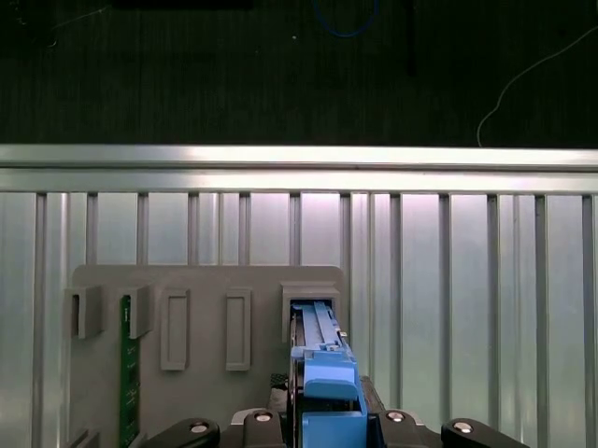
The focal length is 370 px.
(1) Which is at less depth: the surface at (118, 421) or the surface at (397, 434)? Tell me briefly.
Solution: the surface at (397, 434)
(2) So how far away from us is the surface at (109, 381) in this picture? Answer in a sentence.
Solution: The camera is 0.275m from the surface at (109, 381).
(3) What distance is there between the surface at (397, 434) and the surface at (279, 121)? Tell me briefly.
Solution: About 1.091m apart.
